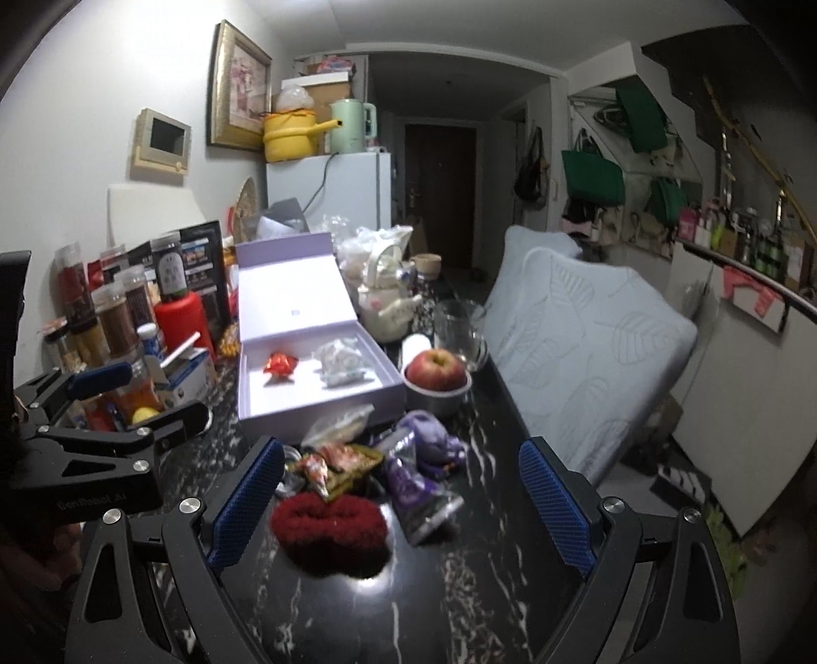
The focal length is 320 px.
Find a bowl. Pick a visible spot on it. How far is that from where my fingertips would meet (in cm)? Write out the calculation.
Where the fingertips would meet: at (404, 435), depth ≈ 12.9 cm
Bowl: at (440, 404), depth ≈ 40.4 cm
Forward = object depth − fingertip depth = 40.4 − 12.9 = 27.5 cm
Right of the fingertips ≈ 4.9 cm
Down from the fingertips ≈ 3.7 cm
Distance = √(forward² + right² + down²) = √(27.5² + 4.9² + 3.7²) = 28.2 cm
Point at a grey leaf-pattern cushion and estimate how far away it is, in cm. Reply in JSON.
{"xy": [588, 347], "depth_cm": 47.4}
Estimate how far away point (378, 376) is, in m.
0.52
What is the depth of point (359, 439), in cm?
40.1
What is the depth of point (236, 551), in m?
0.07
